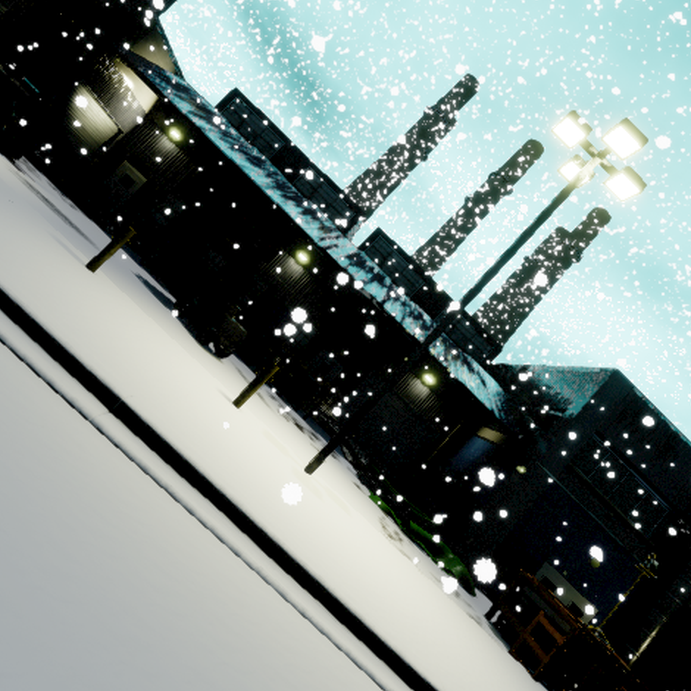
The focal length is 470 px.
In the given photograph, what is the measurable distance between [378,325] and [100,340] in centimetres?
1995

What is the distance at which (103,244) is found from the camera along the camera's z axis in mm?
15558

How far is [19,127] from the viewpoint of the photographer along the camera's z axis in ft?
46.5

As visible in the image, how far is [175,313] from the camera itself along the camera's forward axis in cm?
1060

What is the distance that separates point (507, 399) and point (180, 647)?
80.8 feet

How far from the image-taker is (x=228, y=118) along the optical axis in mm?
28275

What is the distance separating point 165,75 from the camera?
2199cm

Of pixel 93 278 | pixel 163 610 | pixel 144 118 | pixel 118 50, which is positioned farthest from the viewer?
pixel 144 118

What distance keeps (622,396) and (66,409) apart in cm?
1988

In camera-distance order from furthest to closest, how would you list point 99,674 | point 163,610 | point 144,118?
point 144,118 > point 163,610 > point 99,674

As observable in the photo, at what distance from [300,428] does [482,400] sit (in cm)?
844

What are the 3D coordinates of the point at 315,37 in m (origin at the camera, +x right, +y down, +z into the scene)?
(-0.33, -3.46, 5.20)

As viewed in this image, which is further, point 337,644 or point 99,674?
point 337,644

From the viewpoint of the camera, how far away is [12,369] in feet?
14.8

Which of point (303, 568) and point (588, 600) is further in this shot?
point (588, 600)

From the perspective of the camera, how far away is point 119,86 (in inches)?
855

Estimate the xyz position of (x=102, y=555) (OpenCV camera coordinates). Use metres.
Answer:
(-1.70, 1.46, 3.37)

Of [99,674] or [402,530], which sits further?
[402,530]

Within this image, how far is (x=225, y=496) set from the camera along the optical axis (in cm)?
533

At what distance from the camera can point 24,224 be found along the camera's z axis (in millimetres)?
8439

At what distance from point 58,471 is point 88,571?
0.99m

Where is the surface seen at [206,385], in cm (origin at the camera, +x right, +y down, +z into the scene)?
(-269, 78, 924)

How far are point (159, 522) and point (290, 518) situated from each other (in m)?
2.45
